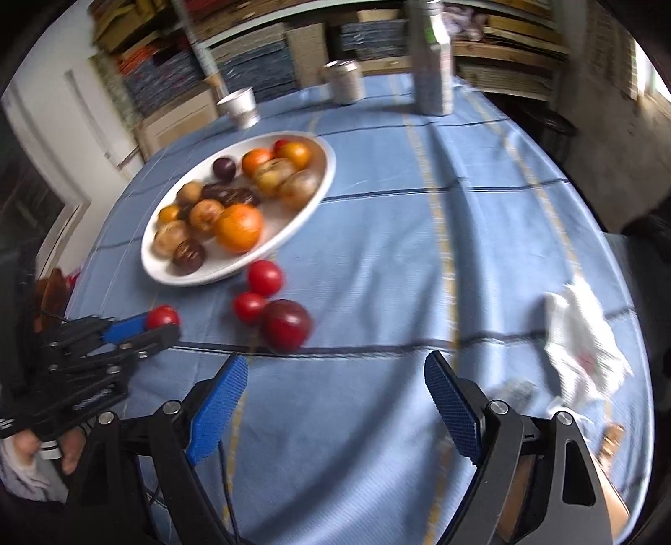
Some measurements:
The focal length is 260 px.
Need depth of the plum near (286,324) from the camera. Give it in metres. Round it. approx. 0.17 m
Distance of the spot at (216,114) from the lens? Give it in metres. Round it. approx. 1.01 m
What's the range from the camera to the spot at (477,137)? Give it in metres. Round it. approx. 0.28 m
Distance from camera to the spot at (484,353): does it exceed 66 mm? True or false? true
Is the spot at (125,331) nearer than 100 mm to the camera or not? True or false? false
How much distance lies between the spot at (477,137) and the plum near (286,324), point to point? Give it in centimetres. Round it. approx. 35 cm
